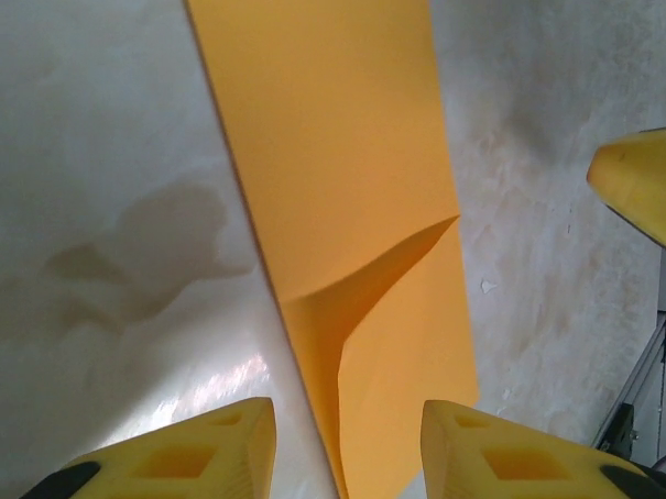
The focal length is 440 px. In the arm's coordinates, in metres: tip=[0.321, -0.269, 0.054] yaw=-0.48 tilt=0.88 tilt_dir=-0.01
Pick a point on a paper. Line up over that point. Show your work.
Paper: pixel (324, 80)
Going straight down, the gripper lands at: (248, 377)
Error right in the image ≈ 0.026 m
Error up in the image ≈ 0.085 m
Image right, in the arm's axes = (cos(yaw), sin(yaw)) = (cos(-0.48), sin(-0.48)) = (0.887, -0.462)
Image up, in the arm's axes = (-sin(yaw), cos(yaw)) = (0.462, 0.887)
Move = error right × image right + error up × image up = 0.026 × (0.887, -0.462) + 0.085 × (0.462, 0.887) = (0.062, 0.063) m
Goal = tip + move = (0.321, -0.269) + (0.062, 0.063) = (0.383, -0.206) m
Distance to move = √(0.062² + 0.063²) = 0.088 m
Lined up to begin with (within 0.02 m)? 0.088 ≥ 0.02, so no
